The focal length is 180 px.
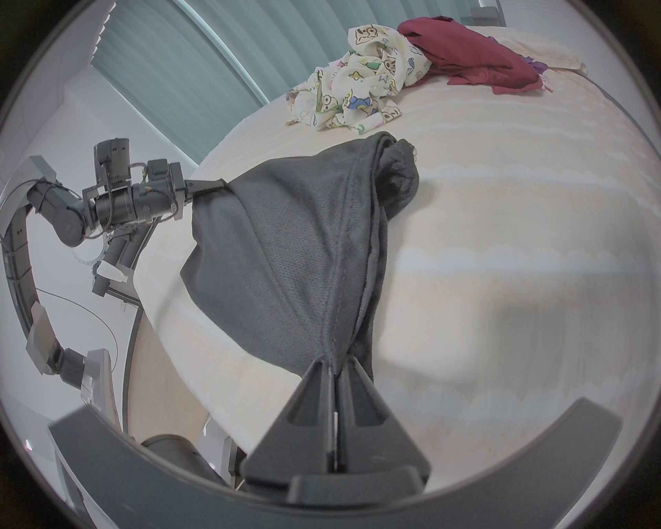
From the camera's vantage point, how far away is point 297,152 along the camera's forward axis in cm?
23.8

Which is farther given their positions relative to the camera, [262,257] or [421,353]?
[262,257]

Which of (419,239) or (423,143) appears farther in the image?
(423,143)

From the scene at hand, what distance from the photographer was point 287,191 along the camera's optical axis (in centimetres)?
13.9

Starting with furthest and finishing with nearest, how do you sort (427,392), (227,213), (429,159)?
(227,213) → (429,159) → (427,392)

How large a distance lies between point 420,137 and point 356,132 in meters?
0.084

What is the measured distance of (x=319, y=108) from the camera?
213 mm

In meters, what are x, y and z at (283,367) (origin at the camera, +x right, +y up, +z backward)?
(-0.030, -0.067, -0.104)

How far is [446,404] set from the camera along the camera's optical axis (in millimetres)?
62

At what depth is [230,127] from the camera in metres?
1.464

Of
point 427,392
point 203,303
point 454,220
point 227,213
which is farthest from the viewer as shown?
point 227,213

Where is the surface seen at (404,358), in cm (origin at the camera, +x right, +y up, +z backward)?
(3.8, -4.8, -8.1)

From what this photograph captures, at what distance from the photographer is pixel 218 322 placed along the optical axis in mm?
144

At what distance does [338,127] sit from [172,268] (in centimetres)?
41.5

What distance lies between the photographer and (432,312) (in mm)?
84

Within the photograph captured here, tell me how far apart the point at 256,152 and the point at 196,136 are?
7.486 feet

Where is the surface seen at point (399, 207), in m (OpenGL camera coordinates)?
(0.048, 0.040, -0.115)

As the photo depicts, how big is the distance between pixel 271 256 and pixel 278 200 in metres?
0.051

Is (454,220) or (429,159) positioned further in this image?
(429,159)

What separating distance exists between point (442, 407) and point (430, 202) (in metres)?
0.123

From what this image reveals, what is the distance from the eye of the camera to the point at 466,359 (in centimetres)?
6.6

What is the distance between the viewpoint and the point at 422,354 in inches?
3.05

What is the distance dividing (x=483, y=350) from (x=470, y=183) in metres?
0.111
